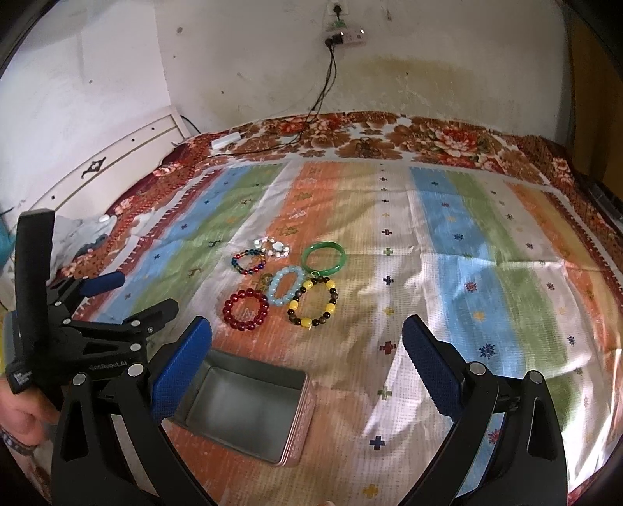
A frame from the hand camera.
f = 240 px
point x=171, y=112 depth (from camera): 38.5 in
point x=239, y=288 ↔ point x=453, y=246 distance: 14.4 in
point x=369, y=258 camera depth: 14.8 in
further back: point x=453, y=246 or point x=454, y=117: point x=454, y=117
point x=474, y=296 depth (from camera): 11.6 in
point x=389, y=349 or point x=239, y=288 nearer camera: point x=389, y=349
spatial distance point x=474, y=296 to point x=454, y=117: 35.2 in
